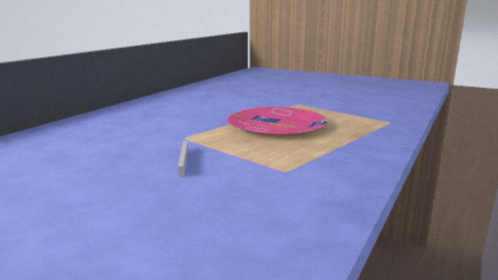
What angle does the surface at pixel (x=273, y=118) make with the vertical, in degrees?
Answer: 88°
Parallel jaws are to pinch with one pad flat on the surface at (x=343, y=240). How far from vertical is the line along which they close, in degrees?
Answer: 0°
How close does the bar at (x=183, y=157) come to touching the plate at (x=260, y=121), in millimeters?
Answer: 130mm
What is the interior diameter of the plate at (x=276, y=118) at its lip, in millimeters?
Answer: 222mm
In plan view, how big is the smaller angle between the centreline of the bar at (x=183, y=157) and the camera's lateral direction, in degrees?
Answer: 85°
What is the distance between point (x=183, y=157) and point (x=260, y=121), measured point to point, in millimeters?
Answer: 308mm
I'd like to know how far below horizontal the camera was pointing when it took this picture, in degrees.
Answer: 18°
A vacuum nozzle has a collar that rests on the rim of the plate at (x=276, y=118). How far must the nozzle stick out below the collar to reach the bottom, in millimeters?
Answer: 12mm
